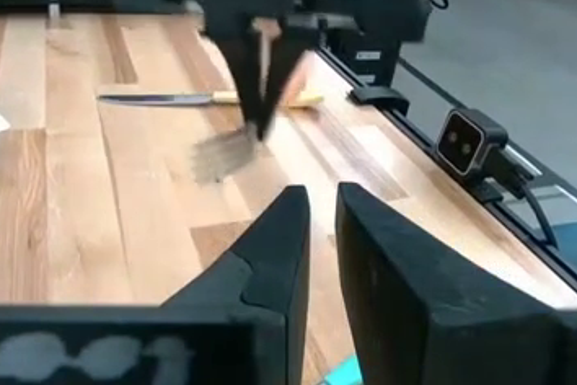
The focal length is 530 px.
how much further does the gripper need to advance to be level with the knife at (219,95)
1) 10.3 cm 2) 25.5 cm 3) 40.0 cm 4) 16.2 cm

3

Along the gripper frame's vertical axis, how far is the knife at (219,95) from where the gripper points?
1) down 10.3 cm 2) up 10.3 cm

1

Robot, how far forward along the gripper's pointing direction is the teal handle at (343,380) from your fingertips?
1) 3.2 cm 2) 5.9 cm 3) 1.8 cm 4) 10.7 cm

4

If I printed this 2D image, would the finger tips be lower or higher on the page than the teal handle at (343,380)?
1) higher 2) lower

1

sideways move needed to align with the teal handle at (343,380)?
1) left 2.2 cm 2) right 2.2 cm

2

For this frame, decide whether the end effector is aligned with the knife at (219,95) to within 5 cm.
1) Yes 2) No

2

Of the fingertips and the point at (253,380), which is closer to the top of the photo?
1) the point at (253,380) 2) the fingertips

2

